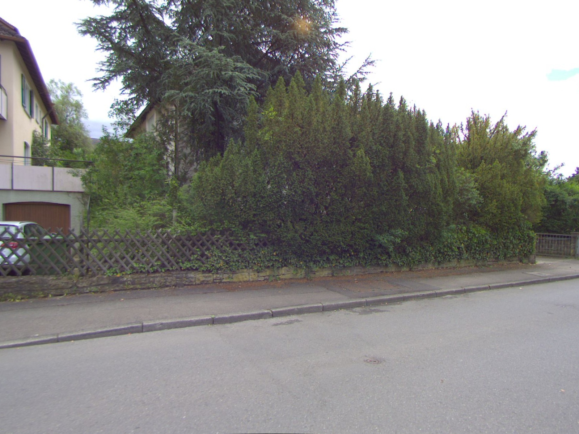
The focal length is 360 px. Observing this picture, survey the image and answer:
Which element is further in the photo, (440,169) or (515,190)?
(515,190)

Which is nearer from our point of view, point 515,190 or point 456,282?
point 456,282

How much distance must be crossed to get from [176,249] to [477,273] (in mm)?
7903

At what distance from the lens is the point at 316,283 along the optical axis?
767 cm

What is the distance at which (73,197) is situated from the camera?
13822 mm

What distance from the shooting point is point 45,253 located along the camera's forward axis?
6.25 metres

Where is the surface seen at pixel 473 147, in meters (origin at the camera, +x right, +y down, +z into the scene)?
(6.35, -2.30, 12.68)

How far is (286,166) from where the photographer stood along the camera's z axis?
7.56 metres

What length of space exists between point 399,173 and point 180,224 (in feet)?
16.8

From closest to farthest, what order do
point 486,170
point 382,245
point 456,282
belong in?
point 456,282 → point 382,245 → point 486,170

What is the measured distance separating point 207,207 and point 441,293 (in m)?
5.31

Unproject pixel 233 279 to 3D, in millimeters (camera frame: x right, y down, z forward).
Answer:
(-1171, 1268, 7424)

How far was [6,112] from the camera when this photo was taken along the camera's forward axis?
13837mm

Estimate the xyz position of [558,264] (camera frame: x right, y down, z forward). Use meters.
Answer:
(9.59, 1.62, 13.19)

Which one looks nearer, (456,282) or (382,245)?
(456,282)

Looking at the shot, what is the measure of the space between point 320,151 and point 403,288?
3.31m

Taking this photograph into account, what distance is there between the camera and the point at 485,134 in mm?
12889

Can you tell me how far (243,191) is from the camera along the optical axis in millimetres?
7351

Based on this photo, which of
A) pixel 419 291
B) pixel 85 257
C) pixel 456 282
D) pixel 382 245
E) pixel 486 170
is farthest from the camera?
pixel 486 170

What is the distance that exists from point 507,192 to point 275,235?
839 cm

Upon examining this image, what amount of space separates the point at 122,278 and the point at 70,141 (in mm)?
46493

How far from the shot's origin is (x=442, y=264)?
35.8 ft

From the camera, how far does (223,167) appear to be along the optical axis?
7379 millimetres
